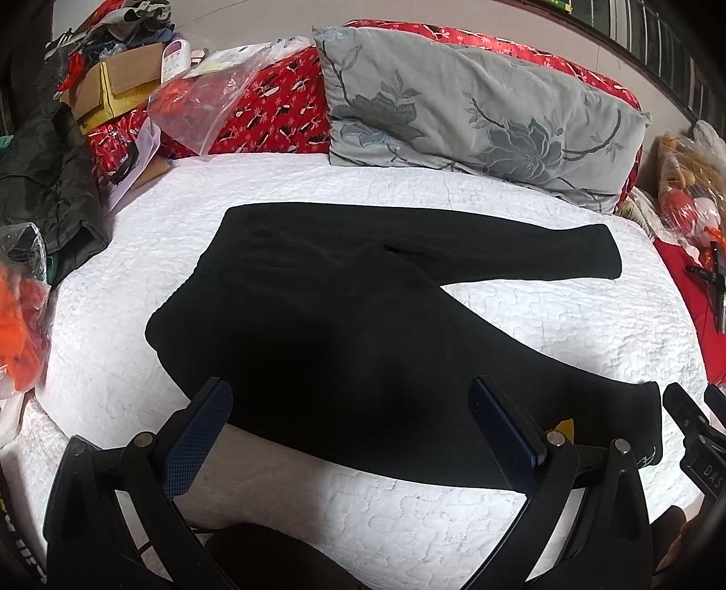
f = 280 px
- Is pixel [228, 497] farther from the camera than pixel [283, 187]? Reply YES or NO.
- NO
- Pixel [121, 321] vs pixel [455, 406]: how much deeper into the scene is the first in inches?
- roughly 2.1 inches
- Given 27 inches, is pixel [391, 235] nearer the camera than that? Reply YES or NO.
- YES
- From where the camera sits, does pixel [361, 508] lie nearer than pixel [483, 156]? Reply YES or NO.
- YES
